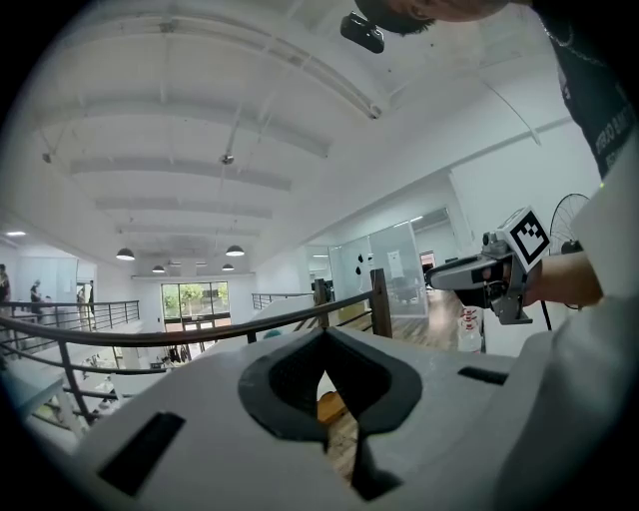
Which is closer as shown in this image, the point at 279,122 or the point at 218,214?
the point at 279,122

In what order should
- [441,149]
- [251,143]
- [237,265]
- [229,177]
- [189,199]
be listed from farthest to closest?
[237,265]
[189,199]
[229,177]
[251,143]
[441,149]

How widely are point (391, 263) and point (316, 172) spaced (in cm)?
298.5

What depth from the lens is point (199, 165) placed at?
2454 mm

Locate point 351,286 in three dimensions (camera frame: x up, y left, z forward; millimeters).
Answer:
(-1107, -1030, 4868)

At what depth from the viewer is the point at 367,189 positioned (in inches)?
81.94

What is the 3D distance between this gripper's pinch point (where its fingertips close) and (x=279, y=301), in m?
2.717

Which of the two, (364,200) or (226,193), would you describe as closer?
(364,200)

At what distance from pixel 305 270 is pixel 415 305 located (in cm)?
307.2

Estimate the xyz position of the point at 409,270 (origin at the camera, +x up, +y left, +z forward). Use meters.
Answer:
(-0.436, -2.227, 3.446)

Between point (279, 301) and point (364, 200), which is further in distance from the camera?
point (279, 301)

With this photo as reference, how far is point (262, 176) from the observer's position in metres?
3.356

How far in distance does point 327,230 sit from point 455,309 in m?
3.743

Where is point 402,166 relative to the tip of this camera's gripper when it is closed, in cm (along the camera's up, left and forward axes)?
(118.6, -105.1, 153.9)

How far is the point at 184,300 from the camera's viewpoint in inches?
201.78

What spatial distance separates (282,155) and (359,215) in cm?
209.0

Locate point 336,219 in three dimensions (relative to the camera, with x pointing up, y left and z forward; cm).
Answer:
(60.2, -28.1, 257.4)

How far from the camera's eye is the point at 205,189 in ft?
10.365

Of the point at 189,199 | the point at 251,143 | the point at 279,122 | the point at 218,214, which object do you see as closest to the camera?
the point at 279,122

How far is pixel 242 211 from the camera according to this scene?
14.543 feet

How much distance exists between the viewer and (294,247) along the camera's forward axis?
152.03 inches

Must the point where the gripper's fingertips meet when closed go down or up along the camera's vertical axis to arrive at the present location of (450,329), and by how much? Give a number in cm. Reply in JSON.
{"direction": "down", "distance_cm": 134.2}

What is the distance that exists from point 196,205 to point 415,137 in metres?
5.315

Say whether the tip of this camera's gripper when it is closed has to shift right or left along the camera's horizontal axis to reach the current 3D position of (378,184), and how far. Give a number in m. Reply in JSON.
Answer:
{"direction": "right", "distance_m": 0.807}

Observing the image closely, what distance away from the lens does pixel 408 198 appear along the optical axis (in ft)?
8.636

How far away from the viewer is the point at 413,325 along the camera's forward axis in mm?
2795

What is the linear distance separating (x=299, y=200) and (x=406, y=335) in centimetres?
380.1
